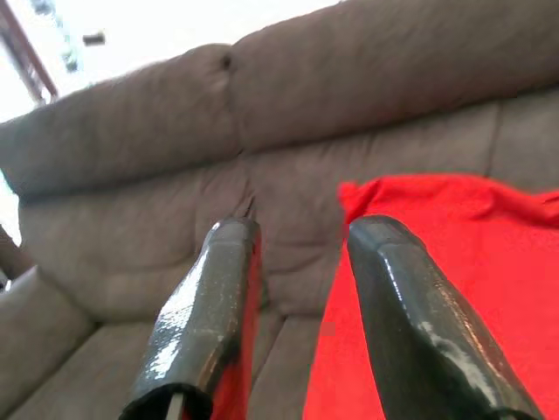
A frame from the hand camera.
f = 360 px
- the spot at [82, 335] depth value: 836 mm
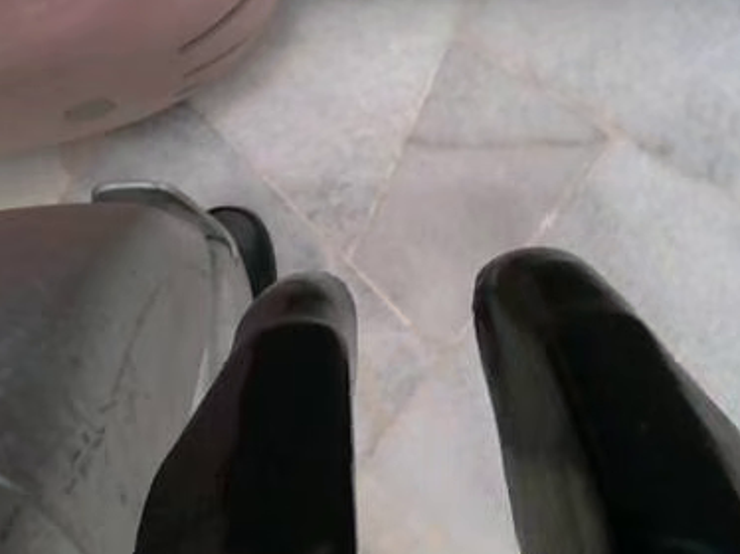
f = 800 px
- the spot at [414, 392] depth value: 639 mm
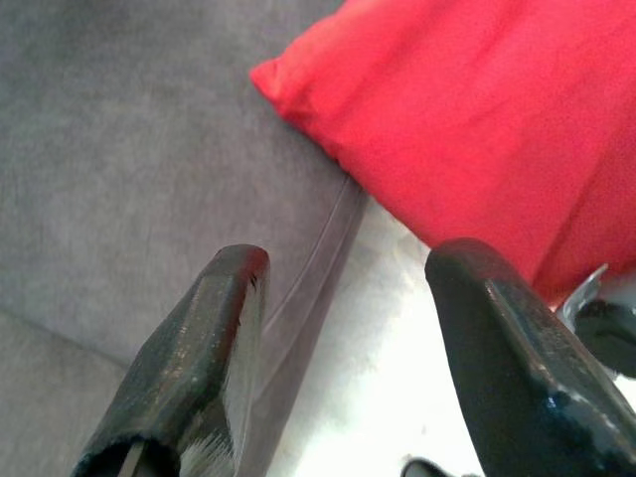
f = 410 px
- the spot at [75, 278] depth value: 271 mm
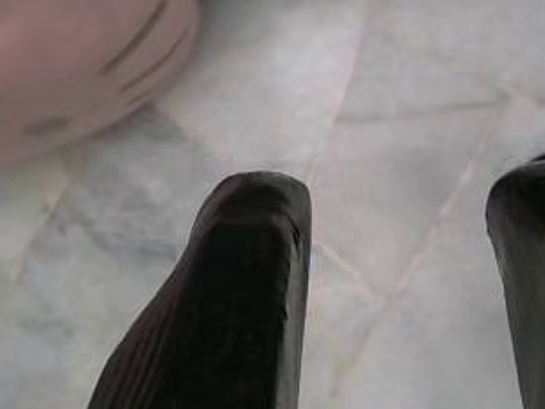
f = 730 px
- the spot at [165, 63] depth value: 577 mm
